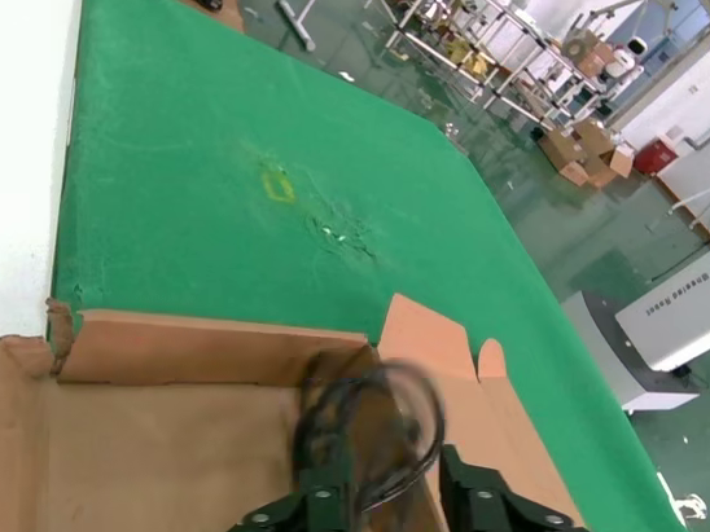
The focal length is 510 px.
Question: Checking: how far is the spot at (x=377, y=276) from my camera right now?
Answer: Approx. 48.3 centimetres

Question: Checking: how far is the spot at (x=527, y=491) from my camera right now?
Answer: Approx. 40.1 centimetres

Question: Checking: how far is the spot at (x=447, y=180) from my camera right now?
Answer: Approx. 74.6 centimetres

Question: Checking: how far is the spot at (x=503, y=180) from my camera right now?
Answer: Approx. 358.2 centimetres

Question: Checking: how far is the spot at (x=390, y=53) from my camera right now?
Answer: Approx. 404.0 centimetres

Question: Checking: how far is the spot at (x=644, y=341) from my camera right now?
Answer: Approx. 210.7 centimetres

Question: How far from the camera would you say the spot at (x=47, y=227) is?
Answer: Approx. 32.0 centimetres

